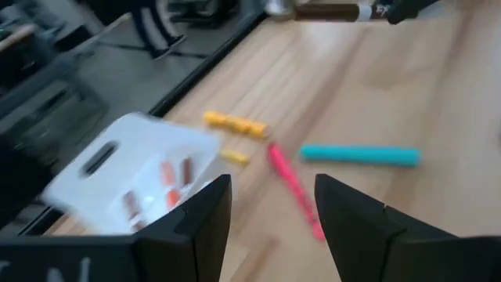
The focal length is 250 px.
Tell me the sideways offset of the slim pink highlighter pen located at (279, 160) relative to the end effector. In cm, please. Answer: right by 2 centimeters
Tell me how far the end effector's fingertips are from the yellow marker located at (243, 125). In cm, please. Answer: 26 centimeters
How much further along its pointing direction must the tool tip go to reach the level of the slim pink highlighter pen located at (279, 160)? In cm, please. Answer: 18 centimeters
